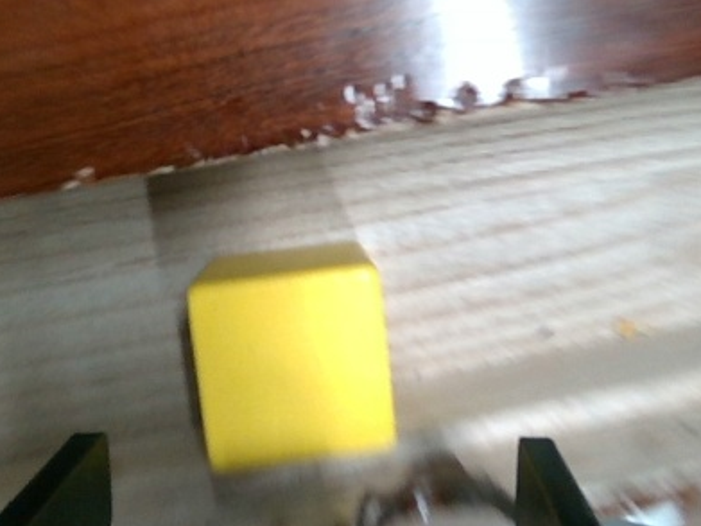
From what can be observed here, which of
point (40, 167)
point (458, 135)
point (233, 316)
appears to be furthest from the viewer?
point (458, 135)

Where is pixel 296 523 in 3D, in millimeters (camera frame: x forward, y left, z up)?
(175, 13, -63)

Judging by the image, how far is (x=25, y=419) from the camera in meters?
0.224

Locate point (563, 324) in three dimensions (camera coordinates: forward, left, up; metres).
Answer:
(0.232, -0.071, -0.020)

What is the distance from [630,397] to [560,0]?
0.389 feet

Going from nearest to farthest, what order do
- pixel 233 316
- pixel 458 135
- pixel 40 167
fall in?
pixel 40 167
pixel 233 316
pixel 458 135

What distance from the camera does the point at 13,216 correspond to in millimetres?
214

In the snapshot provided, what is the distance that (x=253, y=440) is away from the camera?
0.186 metres

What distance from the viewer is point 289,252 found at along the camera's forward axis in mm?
215

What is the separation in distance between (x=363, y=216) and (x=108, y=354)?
0.091 m

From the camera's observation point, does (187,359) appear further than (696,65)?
Yes

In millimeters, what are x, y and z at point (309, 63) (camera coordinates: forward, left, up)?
(129, 8, 38)

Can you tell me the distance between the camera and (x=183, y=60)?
5.04 inches

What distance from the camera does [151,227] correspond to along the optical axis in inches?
8.57

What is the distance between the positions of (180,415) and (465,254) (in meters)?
0.105

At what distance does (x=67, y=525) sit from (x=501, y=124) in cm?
16.2

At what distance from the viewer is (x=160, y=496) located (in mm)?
191

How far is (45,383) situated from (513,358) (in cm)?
15.0

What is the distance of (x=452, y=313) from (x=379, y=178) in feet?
0.165

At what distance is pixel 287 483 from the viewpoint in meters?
0.187

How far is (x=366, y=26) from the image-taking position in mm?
129

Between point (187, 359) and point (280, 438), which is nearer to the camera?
point (280, 438)

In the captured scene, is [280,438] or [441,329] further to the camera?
[441,329]
